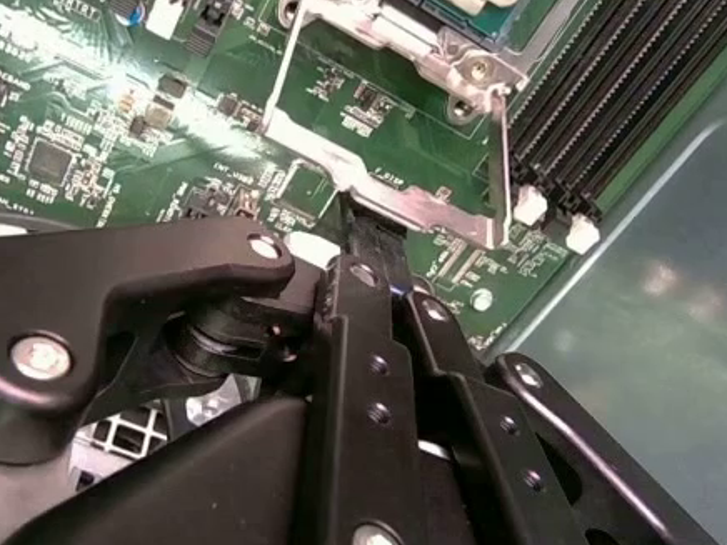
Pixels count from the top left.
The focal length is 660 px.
**is pixel (227, 207) further away than 50 centimeters from cam**
no

**I'd like the distance from the camera to pixel (115, 322). (in cm) No need to be exact. Digits only.**
9

**depth from camera for pixel (382, 372)
(in cm) No need to be exact. Digits only.**
10

**Could you check if pixel (100, 120) is closer to the camera than 31 centimeters?**
yes

